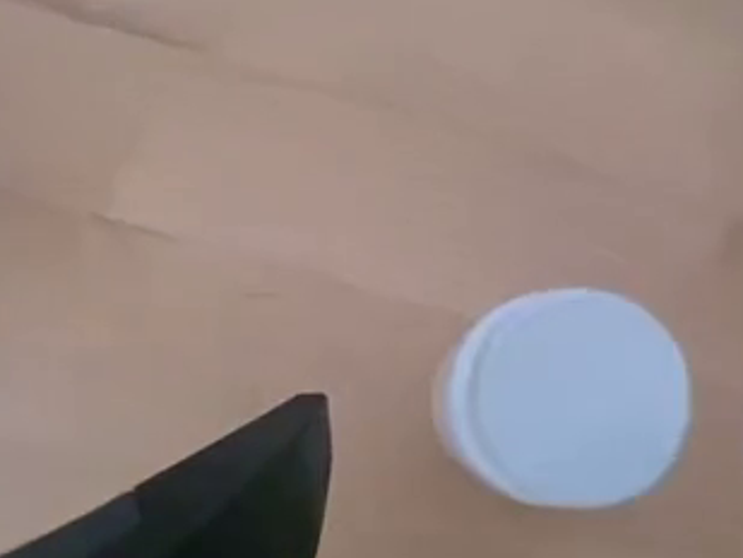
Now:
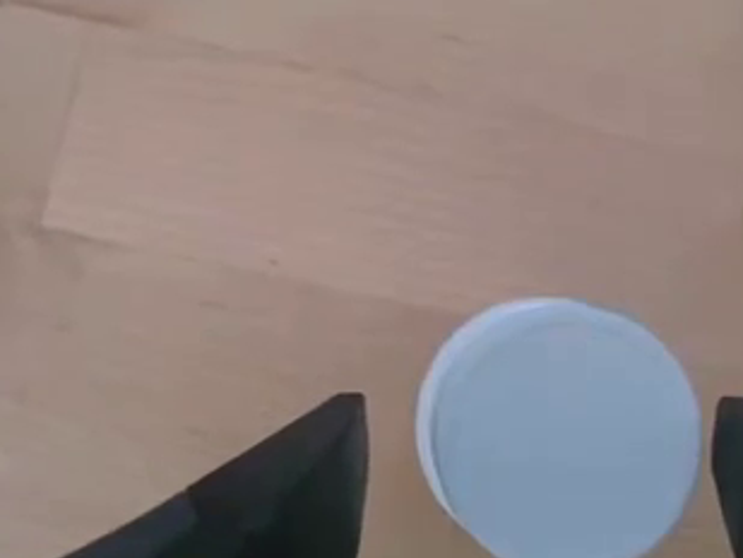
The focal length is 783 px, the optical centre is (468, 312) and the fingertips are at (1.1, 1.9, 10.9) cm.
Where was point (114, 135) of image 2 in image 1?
[177, 143]
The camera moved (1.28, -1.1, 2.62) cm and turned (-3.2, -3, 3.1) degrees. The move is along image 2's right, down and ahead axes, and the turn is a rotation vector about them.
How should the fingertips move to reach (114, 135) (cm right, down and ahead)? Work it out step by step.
In image 1: (177, 143)
Lens distortion: small
With the camera's turn undone = (177, 143) rotated by (3.2, 3, -3.1) degrees = (210, 115)
Parallax in x = 210 - 114 = 96 px
Pixels from centre = 210 - 468 = -258 px
Depth = (focal length * move right - pixels from centre * move ahead) / parallax = (783 * 1.28 - (-258) * 2.62) / 96 = (1002.24 - (-675.96)) / 96 = 1678.2 / 96 = 17.5 cm
Right of the camera = (x - centre x) * depth / focal length = (114 - 468) * 17.5 / 783 = -7.9 cm
Down from the camera = (y - centre y) * depth / focal length = (135 - 312) * 17.5 / 783 = -4.0 cm
From the fingertips = (right, down, depth) - fingertips = (-7.9, -4.0, 17.5) - (1.1, 1.9, 10.9) = (-9.0, -5.9, 6.6) cm
Between the fingers? no
